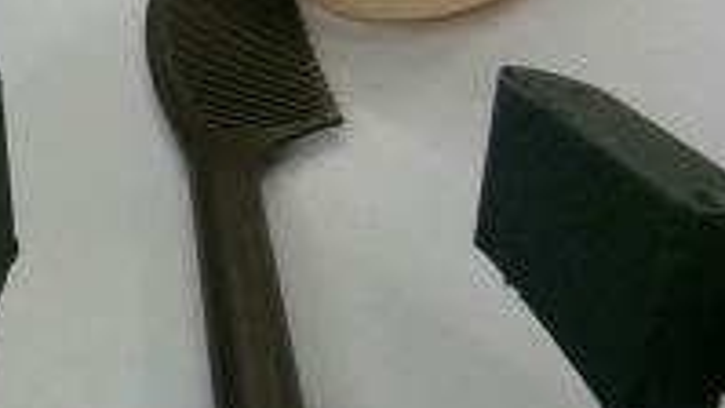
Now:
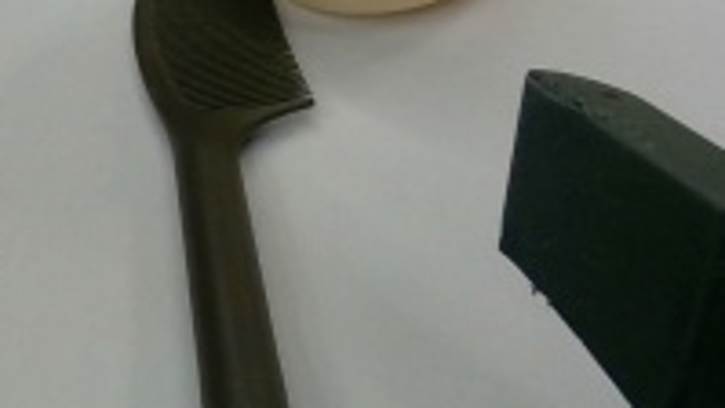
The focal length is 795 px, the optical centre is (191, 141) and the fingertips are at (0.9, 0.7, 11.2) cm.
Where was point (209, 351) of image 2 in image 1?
out of view
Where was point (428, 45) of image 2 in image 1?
[468, 54]
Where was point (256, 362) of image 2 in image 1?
out of view
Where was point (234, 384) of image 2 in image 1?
out of view
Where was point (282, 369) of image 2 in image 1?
out of view
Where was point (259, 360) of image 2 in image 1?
out of view
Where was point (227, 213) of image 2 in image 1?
[247, 246]
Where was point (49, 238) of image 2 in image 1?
[56, 267]
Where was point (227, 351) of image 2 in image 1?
out of view
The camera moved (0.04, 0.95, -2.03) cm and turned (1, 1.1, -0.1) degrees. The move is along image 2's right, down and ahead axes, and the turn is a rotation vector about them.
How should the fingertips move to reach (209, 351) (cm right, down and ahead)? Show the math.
In image 1: out of view, so can't triangulate
Depth by eye ≈ 17.9 cm
Right of the camera = (x − centre x) × depth / focal length = (209 − 191) × 17.9 / 795 = 0.4 cm
Down from the camera = (y − centre y) × depth / focal length = (351 − 141) × 17.9 / 795 = 4.7 cm
Offset = (right, down, depth) − fingertips = (0.4, 4.7, 17.9) − (0.9, 0.7, 11.2) = (-0.5, 4.0, 6.7) cm
Between the fingers? no
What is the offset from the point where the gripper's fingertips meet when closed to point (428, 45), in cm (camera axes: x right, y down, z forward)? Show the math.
In image 1: (468, 54)
Lens distortion: small
Without the rotation = (468, 54) rotated by (-1, -1.1, 0.1) degrees = (451, 69)
Parallax in y = 69 − 45 = 24 px
Pixels from centre = 69 − 141 = -72 px
Depth = (focal length × move down − pixels from centre × move ahead) / parallax = (795 × 0.95 − (-72) × (-2.03)) / 24 = (755.25 − 146.16) / 24 = 609.09 / 24 = 25.4 cm
Right of the camera = (x − centre x) × depth / focal length = (428 − 191) × 25.4 / 795 = 7.6 cm
Down from the camera = (y − centre y) × depth / focal length = (45 − 141) × 25.4 / 795 = -3.1 cm
Offset = (right, down, depth) − fingertips = (7.6, -3.1, 25.4) − (0.9, 0.7, 11.2) = (6.7, -3.8, 14.2) cm
Between the fingers? no
